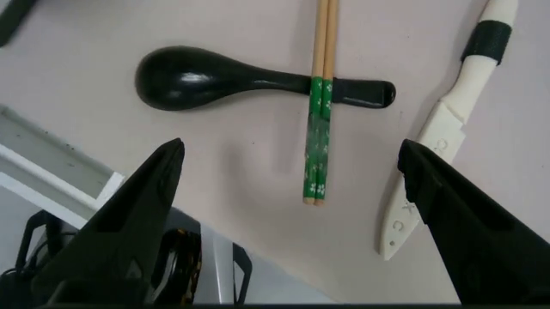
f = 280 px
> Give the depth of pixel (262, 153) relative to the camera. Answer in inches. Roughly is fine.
8
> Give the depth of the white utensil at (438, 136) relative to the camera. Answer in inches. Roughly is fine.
8
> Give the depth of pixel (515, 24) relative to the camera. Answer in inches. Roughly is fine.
9
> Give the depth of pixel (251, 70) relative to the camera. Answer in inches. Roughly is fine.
6
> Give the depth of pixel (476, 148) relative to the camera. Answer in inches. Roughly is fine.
8
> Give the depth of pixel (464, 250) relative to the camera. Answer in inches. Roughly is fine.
3
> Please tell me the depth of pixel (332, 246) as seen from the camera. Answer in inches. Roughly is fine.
8
